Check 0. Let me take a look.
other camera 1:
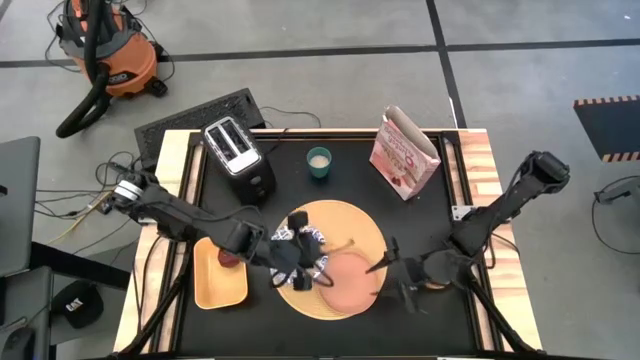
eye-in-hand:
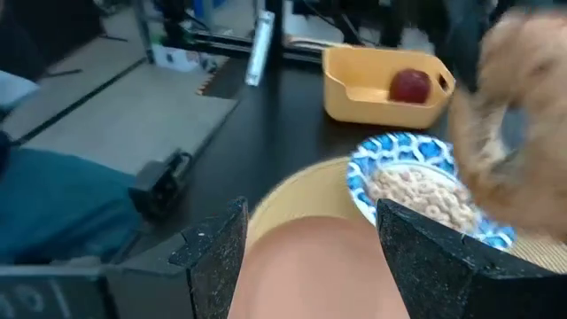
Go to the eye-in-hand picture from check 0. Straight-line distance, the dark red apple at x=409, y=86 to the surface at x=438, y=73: 0.10 m.
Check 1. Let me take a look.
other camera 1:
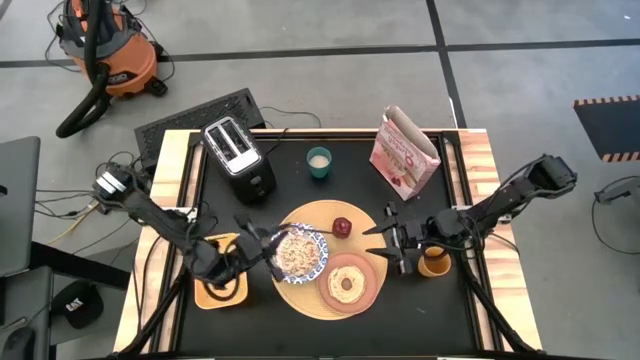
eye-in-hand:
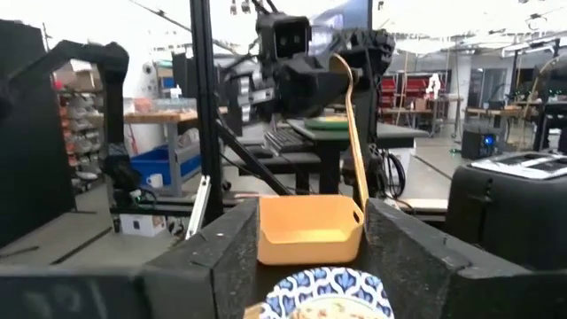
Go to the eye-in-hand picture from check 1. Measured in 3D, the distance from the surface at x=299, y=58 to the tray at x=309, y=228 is 0.37 m.
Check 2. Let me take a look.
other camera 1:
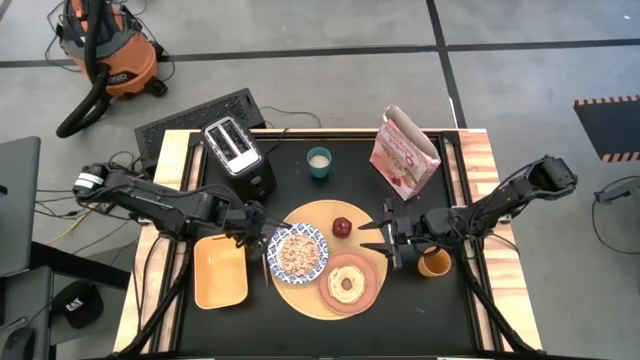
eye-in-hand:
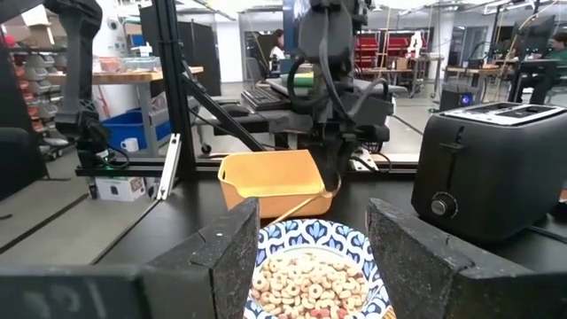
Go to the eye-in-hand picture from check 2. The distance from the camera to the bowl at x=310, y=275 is 0.32 m.
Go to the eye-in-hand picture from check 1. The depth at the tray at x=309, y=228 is 0.60 m.
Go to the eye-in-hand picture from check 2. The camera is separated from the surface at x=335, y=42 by 0.32 m.
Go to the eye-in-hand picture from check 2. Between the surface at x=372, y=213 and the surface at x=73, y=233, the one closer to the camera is the surface at x=372, y=213.
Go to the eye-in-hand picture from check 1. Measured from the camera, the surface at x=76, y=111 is 3.39 m away.
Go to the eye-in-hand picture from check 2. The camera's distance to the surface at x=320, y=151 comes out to 0.40 m.
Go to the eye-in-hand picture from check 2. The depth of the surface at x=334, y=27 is 0.32 m.
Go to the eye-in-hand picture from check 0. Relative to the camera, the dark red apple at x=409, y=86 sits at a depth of 0.45 m.
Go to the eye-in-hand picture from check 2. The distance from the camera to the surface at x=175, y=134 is 0.64 m.
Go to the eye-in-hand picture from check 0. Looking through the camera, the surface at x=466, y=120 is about 0.17 m away.
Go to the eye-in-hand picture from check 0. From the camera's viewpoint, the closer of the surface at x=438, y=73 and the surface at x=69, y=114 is the surface at x=438, y=73.
